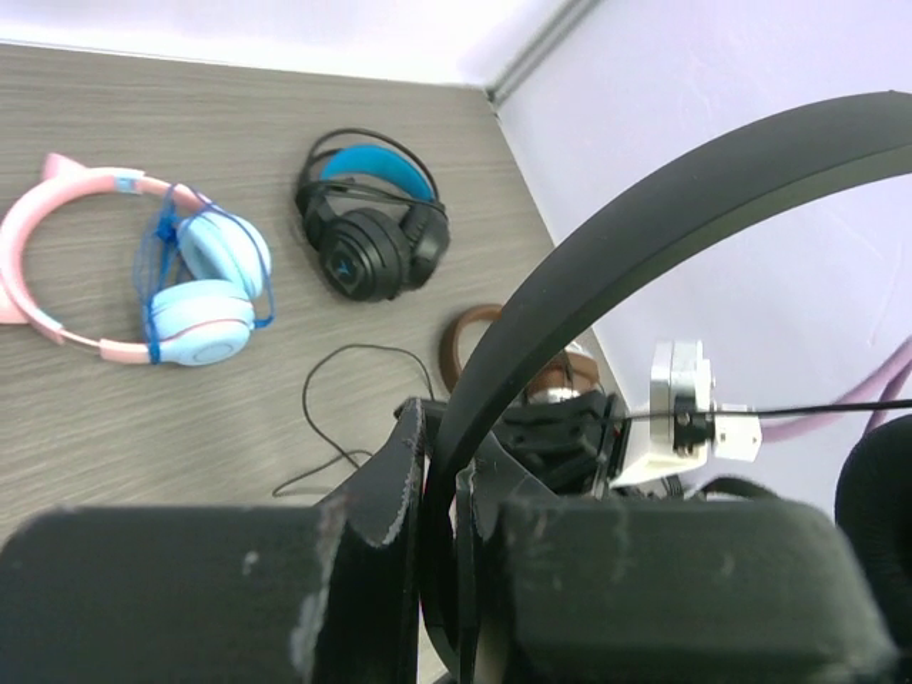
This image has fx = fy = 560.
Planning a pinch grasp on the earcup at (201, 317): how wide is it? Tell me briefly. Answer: Best guess: 7.8 centimeters.
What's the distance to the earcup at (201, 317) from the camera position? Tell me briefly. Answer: About 45.5 centimeters from the camera.
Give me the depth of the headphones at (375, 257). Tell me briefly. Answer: It's 55.8 centimeters away.
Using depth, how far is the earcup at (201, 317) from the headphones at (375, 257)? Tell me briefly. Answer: It comes to 17.6 centimeters.
